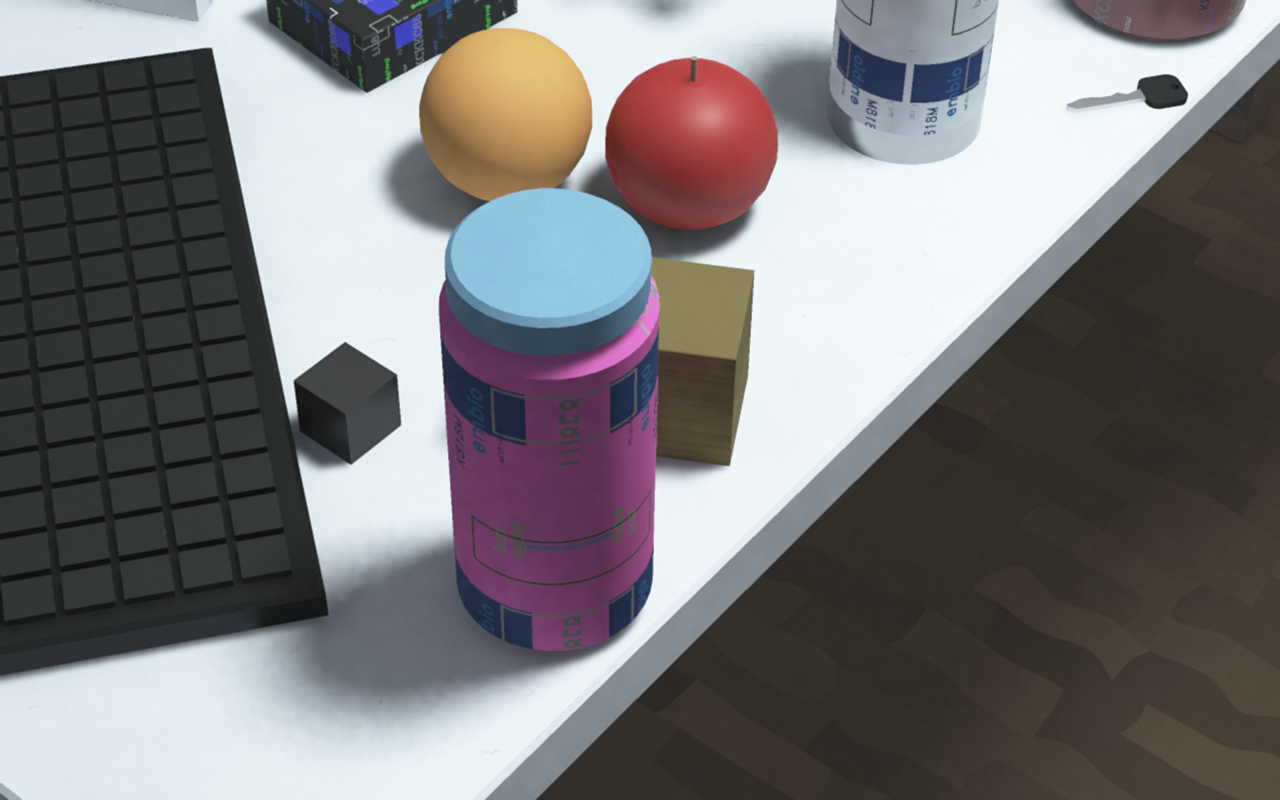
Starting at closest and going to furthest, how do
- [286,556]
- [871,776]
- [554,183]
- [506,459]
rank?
1. [506,459]
2. [286,556]
3. [554,183]
4. [871,776]

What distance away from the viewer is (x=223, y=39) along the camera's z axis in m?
1.013

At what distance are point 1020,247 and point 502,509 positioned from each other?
0.284 meters

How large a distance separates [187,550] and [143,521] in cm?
1.9

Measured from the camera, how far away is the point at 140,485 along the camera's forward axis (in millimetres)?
811

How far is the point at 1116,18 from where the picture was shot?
3.319ft

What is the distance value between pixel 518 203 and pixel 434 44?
1.001ft

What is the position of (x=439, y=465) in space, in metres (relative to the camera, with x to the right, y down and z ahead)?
(-0.070, 0.023, 0.842)

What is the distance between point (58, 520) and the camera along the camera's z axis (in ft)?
2.623

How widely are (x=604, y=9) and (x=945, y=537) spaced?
0.962 metres

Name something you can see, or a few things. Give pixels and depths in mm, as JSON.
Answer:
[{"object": "cube", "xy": [348, 402], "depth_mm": 828}, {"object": "ball", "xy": [505, 113], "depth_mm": 893}]

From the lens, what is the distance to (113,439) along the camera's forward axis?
826 millimetres

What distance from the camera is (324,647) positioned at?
785 millimetres

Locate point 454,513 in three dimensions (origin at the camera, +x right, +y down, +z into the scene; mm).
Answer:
(-59, 36, 763)

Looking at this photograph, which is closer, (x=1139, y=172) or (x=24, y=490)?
(x=24, y=490)

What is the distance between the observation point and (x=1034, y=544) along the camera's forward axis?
75.26 inches

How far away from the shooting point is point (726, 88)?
897 mm
